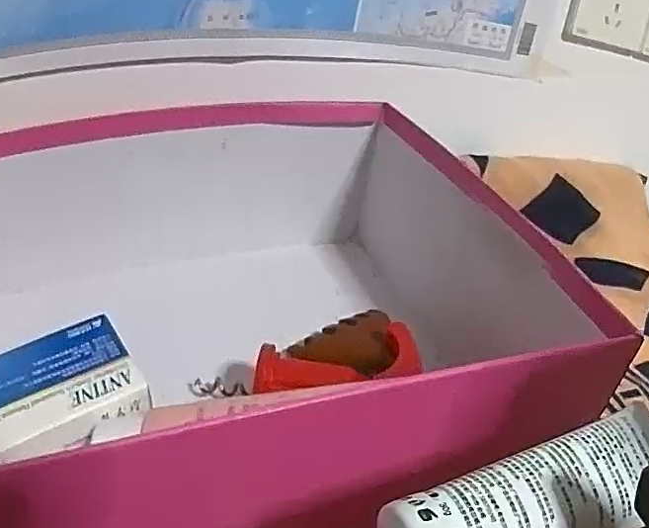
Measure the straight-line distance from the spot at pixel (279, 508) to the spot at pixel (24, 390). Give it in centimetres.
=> 14.4 cm.
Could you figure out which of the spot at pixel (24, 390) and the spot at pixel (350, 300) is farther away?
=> The spot at pixel (350, 300).
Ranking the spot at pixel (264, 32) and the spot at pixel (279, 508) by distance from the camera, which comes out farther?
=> The spot at pixel (264, 32).
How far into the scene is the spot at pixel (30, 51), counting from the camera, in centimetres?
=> 33.1 cm.
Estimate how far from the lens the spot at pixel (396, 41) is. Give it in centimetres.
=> 41.3 cm.
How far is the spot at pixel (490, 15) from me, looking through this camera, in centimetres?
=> 42.1 cm.
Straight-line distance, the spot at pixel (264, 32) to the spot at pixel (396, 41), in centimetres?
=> 9.4 cm.
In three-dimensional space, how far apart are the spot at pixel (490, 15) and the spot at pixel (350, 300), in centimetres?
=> 24.0 cm.
